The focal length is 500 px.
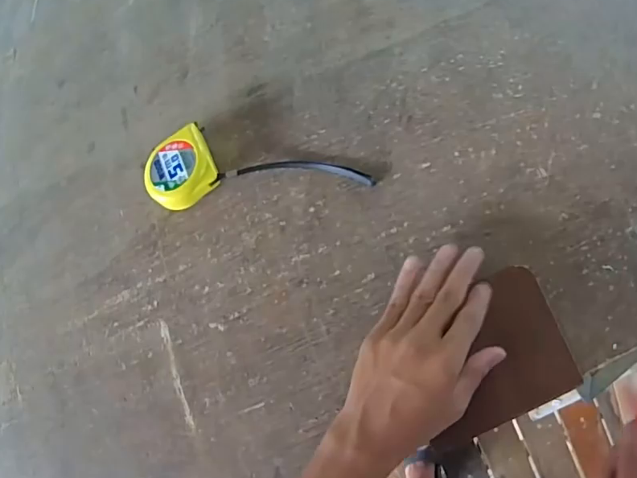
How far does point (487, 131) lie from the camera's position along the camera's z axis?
0.42 m

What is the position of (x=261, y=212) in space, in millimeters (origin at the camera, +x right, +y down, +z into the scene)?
(-52, -24, 447)

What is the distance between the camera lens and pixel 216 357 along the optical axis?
1.380 feet

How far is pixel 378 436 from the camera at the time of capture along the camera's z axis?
1.003 feet

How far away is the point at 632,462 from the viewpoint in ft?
0.91

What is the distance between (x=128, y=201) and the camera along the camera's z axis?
0.49 meters

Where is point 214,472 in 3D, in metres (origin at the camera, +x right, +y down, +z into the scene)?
(-0.105, 0.196, 0.397)

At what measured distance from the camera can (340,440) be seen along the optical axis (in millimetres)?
318

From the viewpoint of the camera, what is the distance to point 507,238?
0.39 m

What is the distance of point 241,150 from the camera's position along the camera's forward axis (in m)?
0.47

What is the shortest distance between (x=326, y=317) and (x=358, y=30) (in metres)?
0.28

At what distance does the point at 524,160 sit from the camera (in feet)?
1.32

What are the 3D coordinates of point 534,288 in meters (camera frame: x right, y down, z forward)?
(0.172, 0.040, 0.369)
